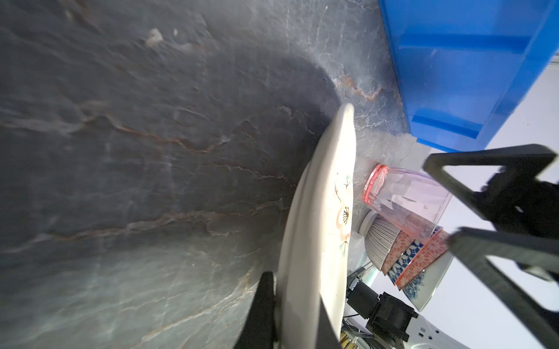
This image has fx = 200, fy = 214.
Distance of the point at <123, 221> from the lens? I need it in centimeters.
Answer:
7.9 cm
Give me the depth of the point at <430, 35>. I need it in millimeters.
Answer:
136 mm
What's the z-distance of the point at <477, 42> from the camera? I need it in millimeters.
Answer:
116 mm
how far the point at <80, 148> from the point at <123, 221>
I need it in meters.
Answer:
0.031 m
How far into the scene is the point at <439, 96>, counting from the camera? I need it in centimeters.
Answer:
19.5 cm
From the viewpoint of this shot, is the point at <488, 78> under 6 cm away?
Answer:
No
